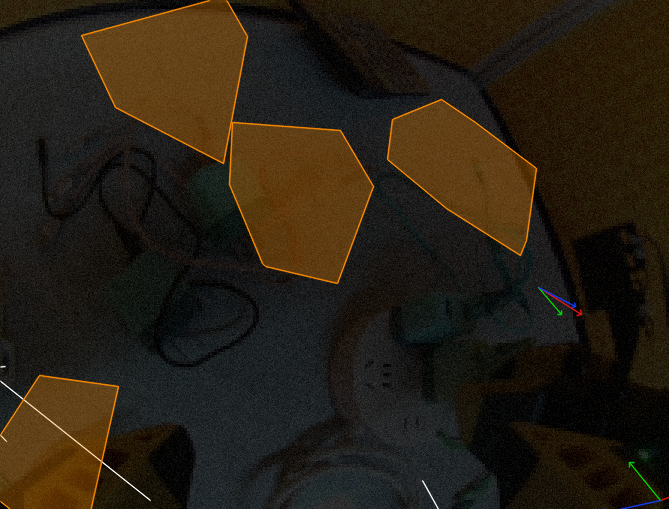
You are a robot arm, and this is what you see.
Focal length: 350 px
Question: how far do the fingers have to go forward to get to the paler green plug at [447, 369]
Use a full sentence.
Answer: The along-axis distance from the fingertips to the paler green plug at [447, 369] works out to 109 millimetres.

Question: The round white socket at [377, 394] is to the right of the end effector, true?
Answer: yes

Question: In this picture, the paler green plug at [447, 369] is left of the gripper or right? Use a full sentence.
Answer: To center on the paler green plug at [447, 369], the arm must translate right.

